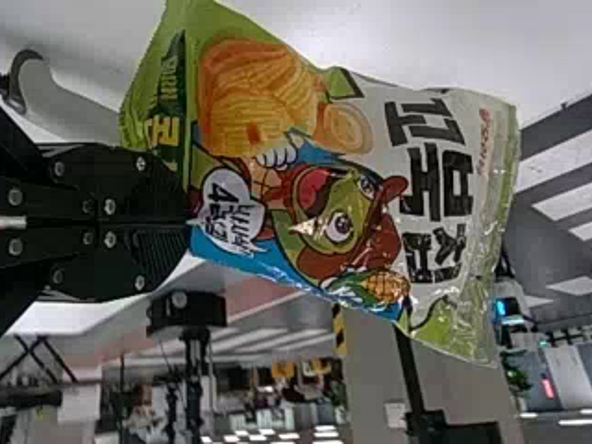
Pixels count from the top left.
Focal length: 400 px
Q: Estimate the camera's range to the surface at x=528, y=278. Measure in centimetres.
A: Estimated at 495 cm.
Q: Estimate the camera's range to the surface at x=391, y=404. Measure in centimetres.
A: Estimated at 221 cm.
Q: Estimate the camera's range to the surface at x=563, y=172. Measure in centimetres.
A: Estimated at 228 cm.
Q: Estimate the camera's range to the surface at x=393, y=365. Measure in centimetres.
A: Estimated at 225 cm.
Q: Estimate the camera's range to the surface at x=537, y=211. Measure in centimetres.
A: Estimated at 281 cm.
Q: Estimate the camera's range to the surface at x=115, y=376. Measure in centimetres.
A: Estimated at 744 cm.
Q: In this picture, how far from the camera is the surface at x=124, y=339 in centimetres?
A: Depth: 542 cm.
